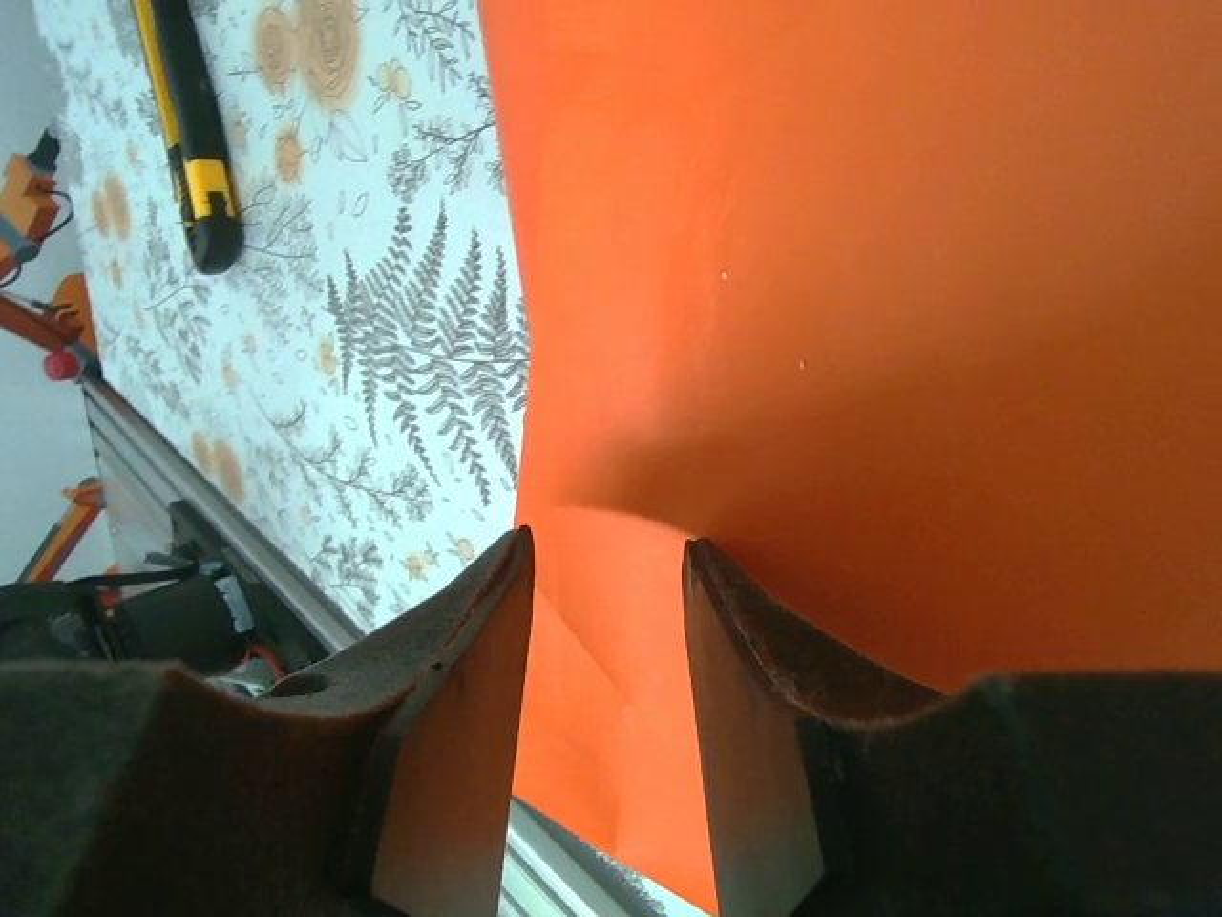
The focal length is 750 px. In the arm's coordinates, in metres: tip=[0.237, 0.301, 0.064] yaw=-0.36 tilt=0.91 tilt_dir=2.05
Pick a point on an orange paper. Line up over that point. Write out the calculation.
Orange paper: pixel (871, 266)
Where the gripper would land: (662, 527)
Gap right in the picture ≈ 0.036 m
Gap up in the picture ≈ 0.056 m
Picture right, in the arm's axes = (cos(yaw), sin(yaw)) = (cos(-0.36), sin(-0.36)) = (0.936, -0.352)
Picture up, in the arm's axes = (-sin(yaw), cos(yaw)) = (0.352, 0.936)
Move = gap right · picture right + gap up · picture up = 0.036 · (0.936, -0.352) + 0.056 · (0.352, 0.936) = (0.053, 0.040) m
Target = tip + move = (0.237, 0.301) + (0.053, 0.040) = (0.290, 0.341) m
Distance to move = √(0.053² + 0.040²) = 0.066 m
Already lined up (within 0.02 m)? 0.066 ≥ 0.02, so no
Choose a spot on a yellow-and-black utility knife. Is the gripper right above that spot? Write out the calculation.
Yellow-and-black utility knife: pixel (193, 128)
Where the gripper would land: (662, 527)
Gap right in the picture ≈ -0.283 m
Gap up in the picture ≈ 0.099 m
Picture right, in the arm's axes = (cos(yaw), sin(yaw)) = (cos(-0.36), sin(-0.36)) = (0.936, -0.352)
Picture up, in the arm's axes = (-sin(yaw), cos(yaw)) = (0.352, 0.936)
Move = gap right · picture right + gap up · picture up = -0.283 · (0.936, -0.352) + 0.099 · (0.352, 0.936) = (-0.230, 0.192) m
Target = tip + move = (0.237, 0.301) + (-0.230, 0.192) = (0.007, 0.493) m
Distance to move = √((-0.230)² + 0.192²) = 0.300 m
Lined up (within 0.02 m)? 0.300 ≥ 0.02, so no
